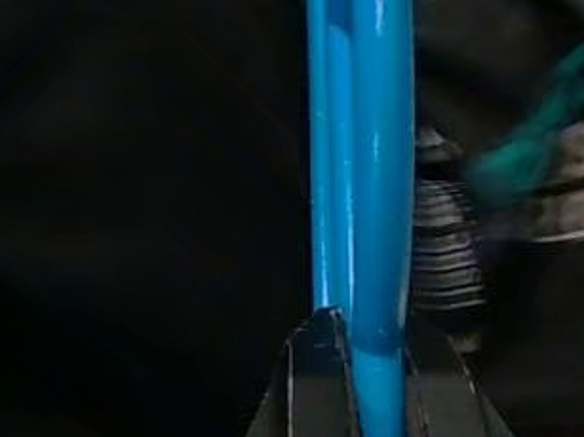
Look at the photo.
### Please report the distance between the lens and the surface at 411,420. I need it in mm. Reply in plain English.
Somewhere near 82 millimetres.

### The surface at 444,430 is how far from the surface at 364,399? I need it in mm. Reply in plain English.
10 millimetres

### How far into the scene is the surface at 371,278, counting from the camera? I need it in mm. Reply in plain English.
The surface at 371,278 sits about 87 millimetres away.

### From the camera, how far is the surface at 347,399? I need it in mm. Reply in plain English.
Around 81 millimetres.

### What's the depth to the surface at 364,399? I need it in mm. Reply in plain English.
The camera is 85 millimetres from the surface at 364,399.

